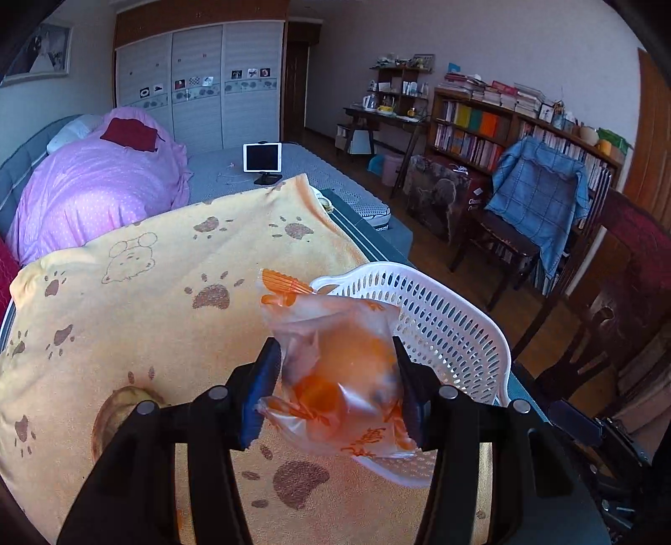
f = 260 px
1. Note to self: check how much farther the point at (x=195, y=125) is from the camera than the point at (x=484, y=380).
Options: 8.2 ft | 3.8 ft
8.2 ft
2. The point at (x=479, y=102) is less than 2 ft from camera, true?
Options: Yes | No
No
3. What's the camera depth reading for the point at (x=541, y=288)?
Options: 2.2 ft | 4.5 ft
4.5 ft
